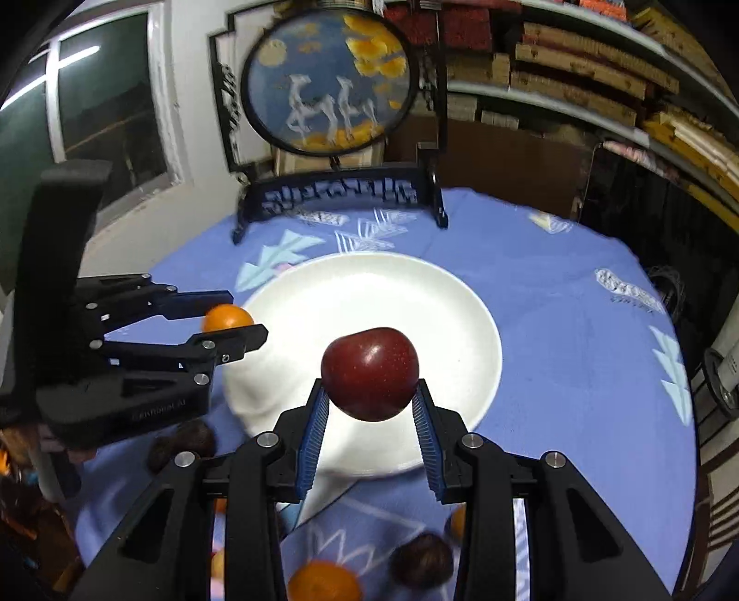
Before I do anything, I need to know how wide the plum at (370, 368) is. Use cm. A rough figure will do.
4
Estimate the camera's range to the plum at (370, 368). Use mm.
100
